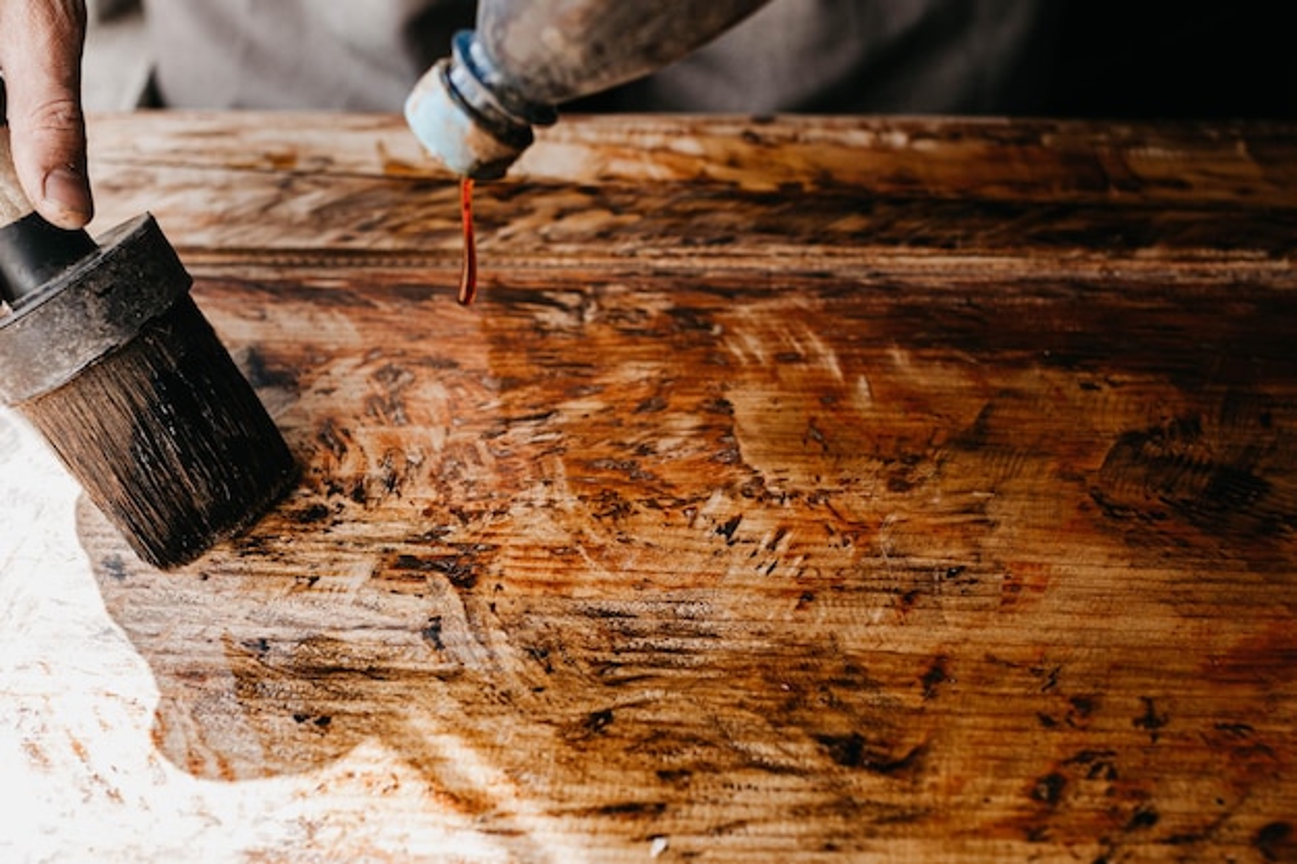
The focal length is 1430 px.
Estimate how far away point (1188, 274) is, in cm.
48.6
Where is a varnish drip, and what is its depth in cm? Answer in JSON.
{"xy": [467, 245], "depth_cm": 43.8}
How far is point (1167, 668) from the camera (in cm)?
37.2
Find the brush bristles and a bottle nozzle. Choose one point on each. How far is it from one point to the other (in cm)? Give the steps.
Brush bristles: pixel (168, 440), depth ~ 38.7 cm
Bottle nozzle: pixel (473, 112), depth ~ 34.9 cm
Difference across the image ~ 11.8 cm
Depth difference = 38.7 - 34.9 = 3.8 cm
Straight-line distance = sqrt(difference across the image**2 + depth difference**2) = sqrt(11.8**2 + 3.8**2) = 12.4 cm
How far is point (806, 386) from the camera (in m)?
0.448
